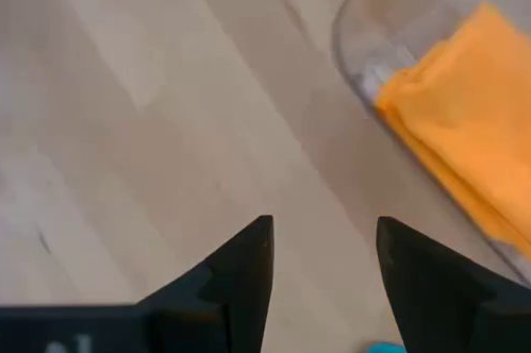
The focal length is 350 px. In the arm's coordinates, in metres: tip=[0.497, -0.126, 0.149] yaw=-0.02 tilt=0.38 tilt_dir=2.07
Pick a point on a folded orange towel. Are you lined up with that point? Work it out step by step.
Folded orange towel: at (509, 174)
Where the gripper would land: (356, 193)
Gap right in the image ~ 0.096 m
Gap up in the image ~ 0.016 m
Image right, in the arm's axes = (cos(yaw), sin(yaw)) = (cos(-0.02), sin(-0.02)) = (1.000, -0.020)
Image up, in the arm's axes = (-sin(yaw), cos(yaw)) = (0.020, 1.000)
Move = gap right * image right + gap up * image up = 0.096 * (1.000, -0.020) + 0.016 * (0.020, 1.000) = (0.096, 0.014) m
Goal = tip + move = (0.497, -0.126) + (0.096, 0.014) = (0.593, -0.112) m
Length of the move = sqrt(0.096**2 + 0.014**2) = 0.097 m
Lined up (within 0.02 m)? 0.097 >= 0.02, so no
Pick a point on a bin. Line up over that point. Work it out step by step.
Bin: at (357, 27)
Where the gripper would land: (356, 193)
Gap right in the image ~ 0.000 m
Gap up in the image ~ 0.121 m
Image right, in the arm's axes = (cos(yaw), sin(yaw)) = (cos(-0.02), sin(-0.02)) = (1.000, -0.020)
Image up, in the arm's axes = (-sin(yaw), cos(yaw)) = (0.020, 1.000)
Move = gap right * image right + gap up * image up = 0.000 * (1.000, -0.020) + 0.121 * (0.020, 1.000) = (0.002, 0.121) m
Goal = tip + move = (0.497, -0.126) + (0.002, 0.121) = (0.499, -0.005) m
Length of the move = sqrt(0.002**2 + 0.121**2) = 0.121 m
Lined up before moving (within 0.02 m)? 0.121 >= 0.02, so no
